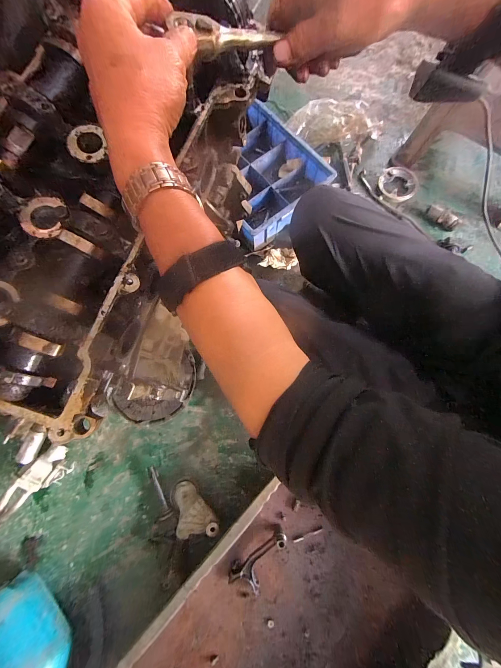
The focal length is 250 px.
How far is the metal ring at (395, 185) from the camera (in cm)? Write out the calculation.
Opposite edges: (376, 185), (418, 185)
Actual span ≈ 13.3 cm
Span in pixels = 418 − 376 = 42 px
Depth = focal length × actual span / span in pixels = 250 × 13.3 / 42 = 79.2 cm
